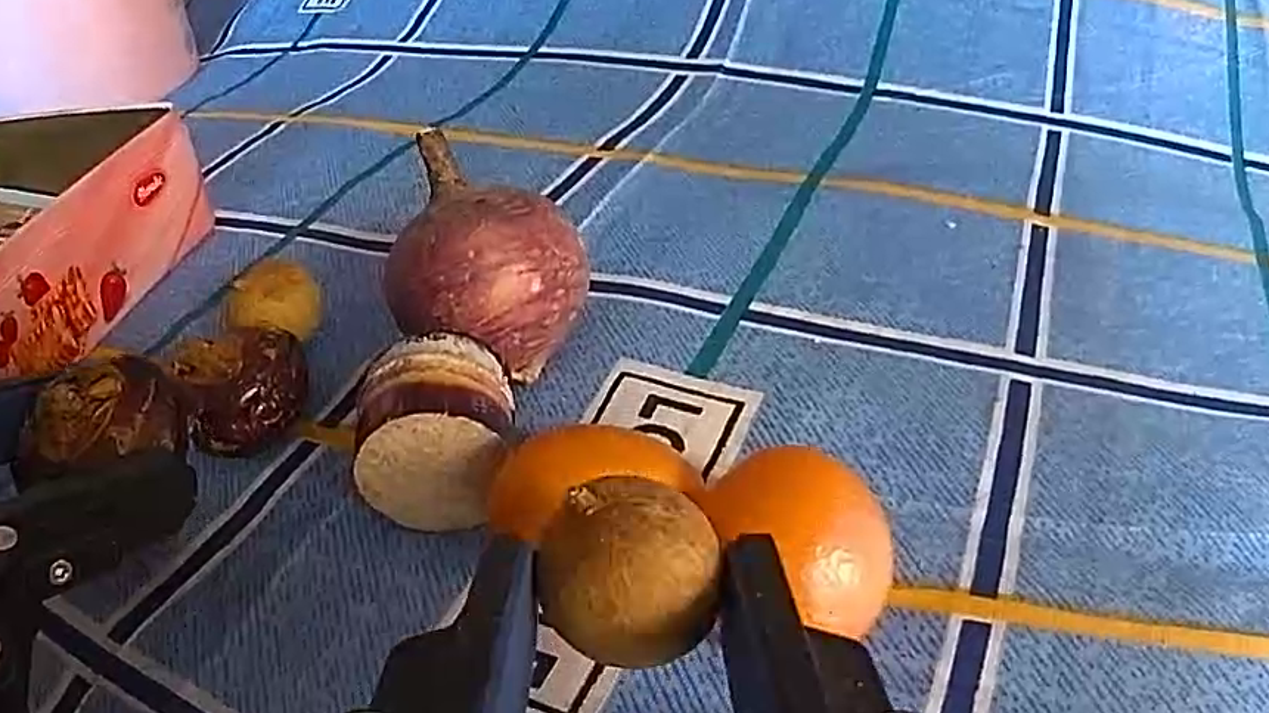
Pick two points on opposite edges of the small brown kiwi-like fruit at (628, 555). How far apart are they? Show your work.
True span ≈ 2.5 cm
Endpoints: (618, 667), (636, 477)
Span in the image = √((636 - 618)² + (667 - 477)²) = 191 px
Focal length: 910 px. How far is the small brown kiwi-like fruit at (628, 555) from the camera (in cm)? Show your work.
Depth = focal length · true span / span in the image = 910 · 2.5 / 191 = 11.9 cm
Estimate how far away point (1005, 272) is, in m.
0.25
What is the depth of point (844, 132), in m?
0.33
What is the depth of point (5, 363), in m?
0.22
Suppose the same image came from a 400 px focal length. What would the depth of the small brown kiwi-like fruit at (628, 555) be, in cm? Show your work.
Depth = focal length · true span / span in the image = 400 · 2.5 / 191 = 5.2 cm
